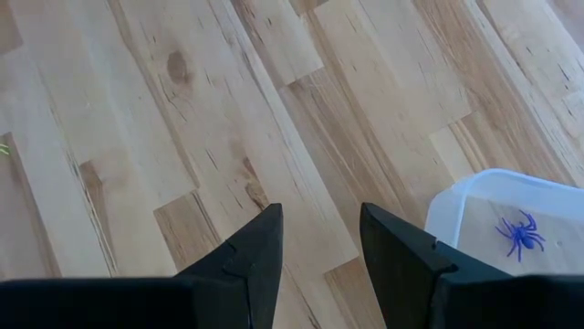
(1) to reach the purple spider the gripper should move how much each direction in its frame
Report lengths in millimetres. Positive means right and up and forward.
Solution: (152, -67, 84)
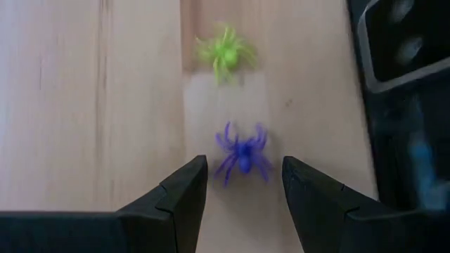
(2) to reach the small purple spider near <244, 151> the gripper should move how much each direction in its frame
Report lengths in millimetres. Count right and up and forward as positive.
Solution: (-1, 5, 9)
